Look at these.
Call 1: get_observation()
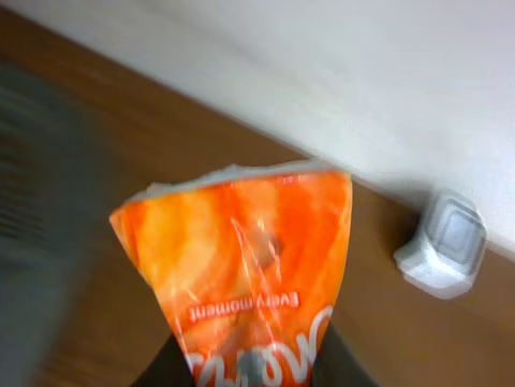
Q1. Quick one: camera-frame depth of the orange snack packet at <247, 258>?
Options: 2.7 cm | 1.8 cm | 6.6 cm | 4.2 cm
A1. 6.6 cm

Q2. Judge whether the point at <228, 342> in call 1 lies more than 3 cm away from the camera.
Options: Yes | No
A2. Yes

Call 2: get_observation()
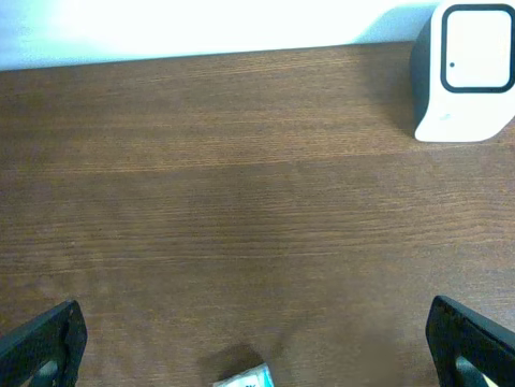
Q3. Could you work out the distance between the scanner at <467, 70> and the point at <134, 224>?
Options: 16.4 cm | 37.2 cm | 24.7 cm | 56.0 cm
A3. 37.2 cm

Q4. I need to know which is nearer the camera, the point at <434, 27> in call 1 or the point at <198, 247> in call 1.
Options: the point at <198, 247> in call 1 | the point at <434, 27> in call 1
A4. the point at <198, 247> in call 1

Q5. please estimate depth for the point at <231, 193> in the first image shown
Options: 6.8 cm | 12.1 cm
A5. 6.8 cm

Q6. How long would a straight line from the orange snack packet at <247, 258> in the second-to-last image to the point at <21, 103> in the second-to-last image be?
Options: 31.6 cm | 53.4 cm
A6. 53.4 cm

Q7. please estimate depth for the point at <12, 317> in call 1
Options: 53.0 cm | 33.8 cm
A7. 33.8 cm

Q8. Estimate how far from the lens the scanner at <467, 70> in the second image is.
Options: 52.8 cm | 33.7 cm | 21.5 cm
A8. 33.7 cm

